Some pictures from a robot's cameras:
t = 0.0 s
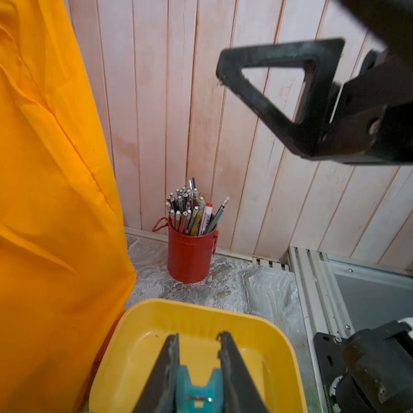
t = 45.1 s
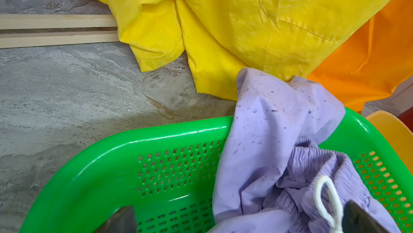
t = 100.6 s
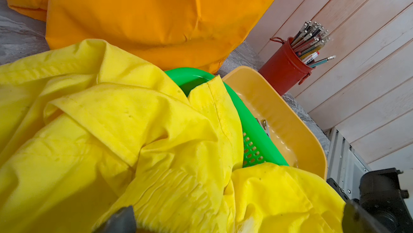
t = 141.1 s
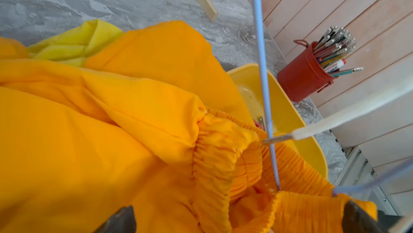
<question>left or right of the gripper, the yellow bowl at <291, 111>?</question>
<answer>right</answer>
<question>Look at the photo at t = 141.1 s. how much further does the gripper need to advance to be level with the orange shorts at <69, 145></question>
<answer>2.4 cm</answer>
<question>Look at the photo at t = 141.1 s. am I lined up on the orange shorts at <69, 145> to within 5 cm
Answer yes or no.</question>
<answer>no</answer>
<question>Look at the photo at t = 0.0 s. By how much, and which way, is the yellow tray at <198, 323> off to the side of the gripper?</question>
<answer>0.1 cm left</answer>
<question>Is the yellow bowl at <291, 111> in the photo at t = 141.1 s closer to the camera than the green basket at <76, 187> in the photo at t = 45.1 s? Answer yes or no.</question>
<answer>no</answer>
